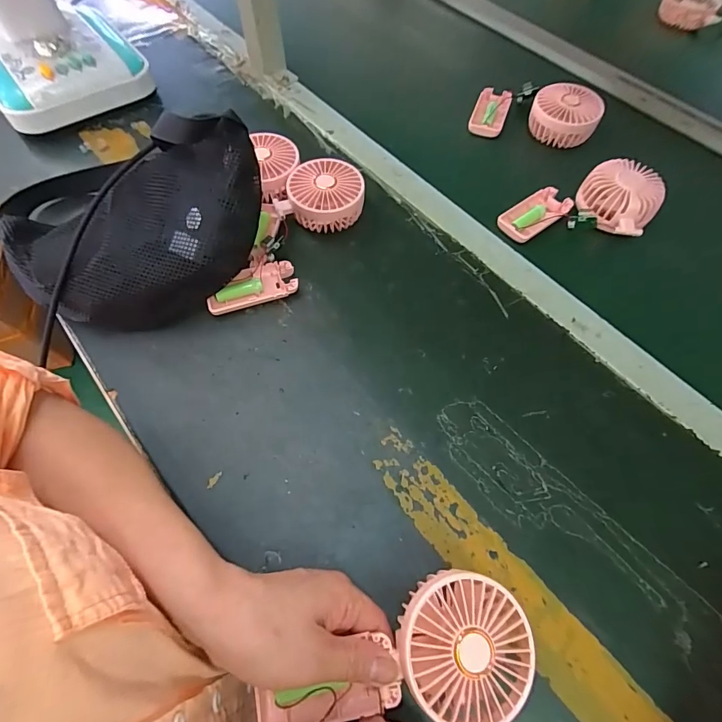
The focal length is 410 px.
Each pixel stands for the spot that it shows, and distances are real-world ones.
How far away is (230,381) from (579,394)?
337 millimetres

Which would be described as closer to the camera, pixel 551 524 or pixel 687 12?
pixel 551 524

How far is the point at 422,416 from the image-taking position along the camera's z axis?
1.252 feet

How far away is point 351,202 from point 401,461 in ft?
0.919

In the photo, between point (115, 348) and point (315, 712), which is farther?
point (115, 348)

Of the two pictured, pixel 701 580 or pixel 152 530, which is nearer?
pixel 152 530

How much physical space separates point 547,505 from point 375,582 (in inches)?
6.21

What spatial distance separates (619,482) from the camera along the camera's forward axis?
1.162 feet

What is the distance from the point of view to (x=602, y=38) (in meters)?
0.714

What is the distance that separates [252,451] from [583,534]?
0.288 meters

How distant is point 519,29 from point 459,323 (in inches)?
20.03

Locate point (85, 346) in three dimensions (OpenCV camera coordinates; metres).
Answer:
(-0.277, -0.015, 0.408)

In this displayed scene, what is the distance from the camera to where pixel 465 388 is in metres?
0.394

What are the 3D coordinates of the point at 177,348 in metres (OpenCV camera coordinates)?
(-0.185, -0.012, 0.411)

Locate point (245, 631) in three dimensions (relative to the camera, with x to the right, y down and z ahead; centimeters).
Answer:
(-6.5, 15.1, 22.8)

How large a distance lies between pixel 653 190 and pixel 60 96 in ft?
2.387

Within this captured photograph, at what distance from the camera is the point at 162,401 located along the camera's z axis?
0.387m

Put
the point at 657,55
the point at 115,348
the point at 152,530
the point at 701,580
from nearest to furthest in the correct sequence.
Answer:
the point at 152,530 → the point at 701,580 → the point at 115,348 → the point at 657,55

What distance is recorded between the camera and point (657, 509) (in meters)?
0.344

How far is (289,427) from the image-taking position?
1.238 ft

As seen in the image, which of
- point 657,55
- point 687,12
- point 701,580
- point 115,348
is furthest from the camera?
point 657,55

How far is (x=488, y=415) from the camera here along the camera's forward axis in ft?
1.252

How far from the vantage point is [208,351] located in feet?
1.348
